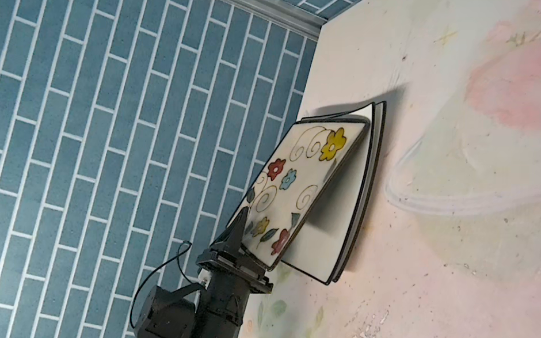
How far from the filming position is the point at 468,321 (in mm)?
355

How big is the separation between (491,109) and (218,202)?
0.501 metres

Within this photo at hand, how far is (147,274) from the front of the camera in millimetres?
727

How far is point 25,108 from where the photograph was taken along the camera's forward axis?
0.637m

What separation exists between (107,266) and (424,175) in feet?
1.835

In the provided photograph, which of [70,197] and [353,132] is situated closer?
[353,132]

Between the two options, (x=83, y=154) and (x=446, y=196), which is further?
(x=83, y=154)

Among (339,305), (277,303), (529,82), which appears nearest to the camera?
(529,82)

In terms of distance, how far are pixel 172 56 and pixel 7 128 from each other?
0.325 m

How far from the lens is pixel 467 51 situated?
0.448 meters

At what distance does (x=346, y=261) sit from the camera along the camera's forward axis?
0.496 metres

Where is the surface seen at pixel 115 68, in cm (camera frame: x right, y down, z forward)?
(-29.1, -17.4, 69.8)

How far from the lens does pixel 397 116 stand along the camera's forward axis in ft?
1.690

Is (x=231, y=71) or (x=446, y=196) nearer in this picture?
(x=446, y=196)

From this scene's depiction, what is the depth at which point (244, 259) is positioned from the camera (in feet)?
1.670

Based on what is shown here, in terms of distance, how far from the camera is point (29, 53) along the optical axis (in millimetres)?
640

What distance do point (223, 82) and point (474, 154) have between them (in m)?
0.494

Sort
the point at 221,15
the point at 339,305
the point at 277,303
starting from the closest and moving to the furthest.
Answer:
the point at 339,305
the point at 277,303
the point at 221,15

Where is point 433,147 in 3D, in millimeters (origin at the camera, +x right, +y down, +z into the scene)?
(166, -19, 450)

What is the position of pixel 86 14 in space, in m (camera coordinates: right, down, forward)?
(-0.336, -0.261, 0.678)

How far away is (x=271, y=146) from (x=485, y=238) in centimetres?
50.1

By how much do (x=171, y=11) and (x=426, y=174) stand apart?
21.22 inches

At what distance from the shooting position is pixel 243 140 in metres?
0.798
